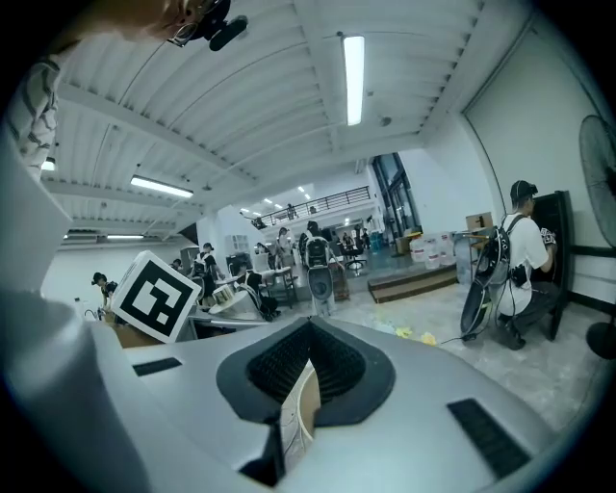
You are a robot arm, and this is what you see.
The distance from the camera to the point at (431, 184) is 2.55 meters.
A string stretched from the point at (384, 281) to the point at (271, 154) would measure 3.05 meters.
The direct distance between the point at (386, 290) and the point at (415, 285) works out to 0.48 meters.
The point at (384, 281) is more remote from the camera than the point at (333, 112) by 0.75 meters.
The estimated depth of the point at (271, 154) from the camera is 2.38 meters.
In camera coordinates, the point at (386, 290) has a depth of 2.20 meters.
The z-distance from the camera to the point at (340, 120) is 1.80 meters.
